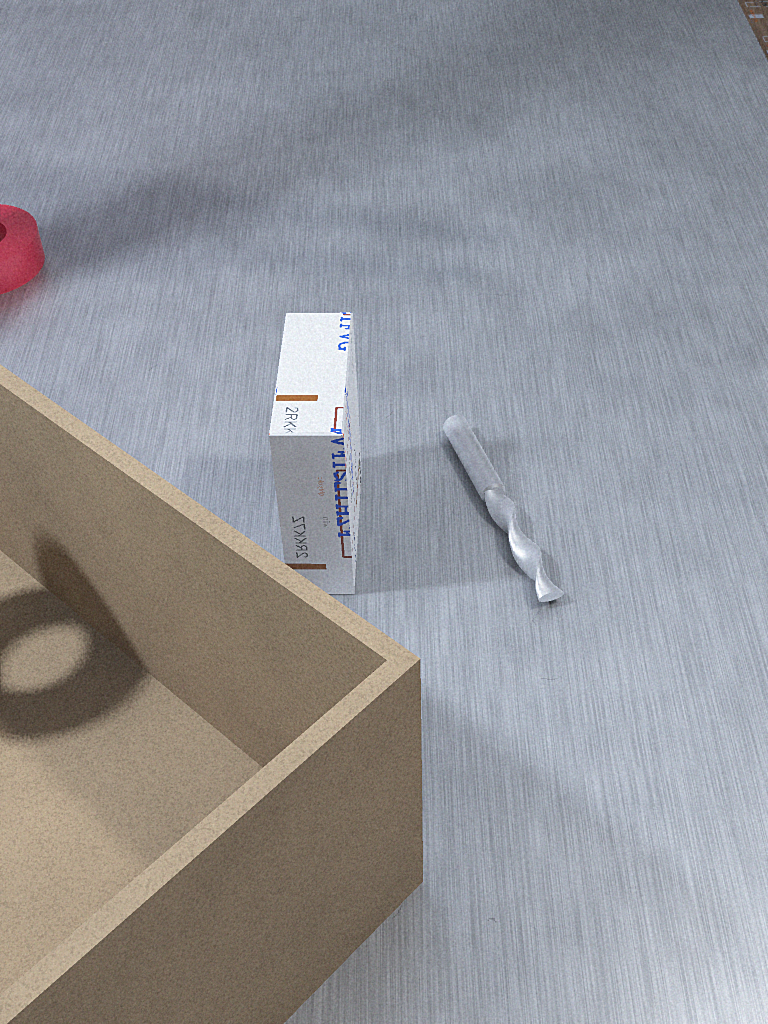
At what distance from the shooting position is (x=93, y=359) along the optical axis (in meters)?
0.64

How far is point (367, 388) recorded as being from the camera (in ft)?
2.01

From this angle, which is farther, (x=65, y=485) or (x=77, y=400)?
(x=77, y=400)

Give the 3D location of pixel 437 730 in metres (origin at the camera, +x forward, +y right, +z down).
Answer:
(0.468, 0.020, 0.082)

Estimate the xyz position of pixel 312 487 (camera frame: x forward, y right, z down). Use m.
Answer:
(0.475, -0.027, -0.009)

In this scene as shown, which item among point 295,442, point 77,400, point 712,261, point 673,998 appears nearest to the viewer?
point 673,998

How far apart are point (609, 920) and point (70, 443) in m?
0.24

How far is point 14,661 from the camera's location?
49.4 cm

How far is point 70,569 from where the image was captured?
0.49m

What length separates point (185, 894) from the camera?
0.999 ft

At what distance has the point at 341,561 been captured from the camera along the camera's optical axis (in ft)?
1.65

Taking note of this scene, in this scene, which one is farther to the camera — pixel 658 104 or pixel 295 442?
pixel 658 104

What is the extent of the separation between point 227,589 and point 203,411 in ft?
0.75

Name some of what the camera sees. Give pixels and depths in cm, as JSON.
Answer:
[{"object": "box", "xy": [318, 449], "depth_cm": 46.1}]

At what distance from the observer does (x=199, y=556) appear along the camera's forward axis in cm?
39.1

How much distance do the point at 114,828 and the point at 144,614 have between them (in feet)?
0.25

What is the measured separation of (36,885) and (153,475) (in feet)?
0.48

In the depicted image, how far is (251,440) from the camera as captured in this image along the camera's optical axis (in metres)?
0.59
